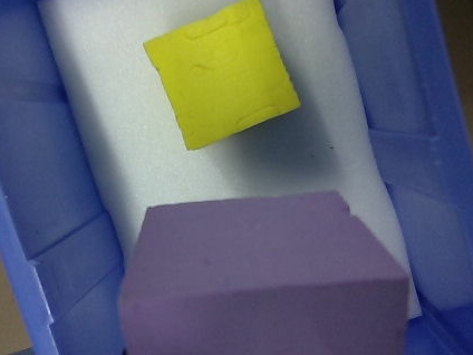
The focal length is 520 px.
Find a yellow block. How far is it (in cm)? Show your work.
Location: (219, 64)
Endpoints: (169, 96), (278, 50)
Span in the image = √((278 - 169)² + (96 - 50)²) = 118 px
Actual span ≈ 5.8 cm
Distance from the camera = focal length × actual span / span in the image = 520 × 5.8 / 118 = 25.6 cm
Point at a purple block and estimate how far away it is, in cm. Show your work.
Location: (263, 304)
Endpoints: (121, 309), (406, 309)
Span in the image = 406 - 121 = 285 px
Actual span ≈ 5.3 cm
Distance from the camera = focal length × actual span / span in the image = 520 × 5.3 / 285 = 9.7 cm
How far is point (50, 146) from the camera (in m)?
0.283
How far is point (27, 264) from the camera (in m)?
0.228
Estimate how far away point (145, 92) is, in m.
0.319
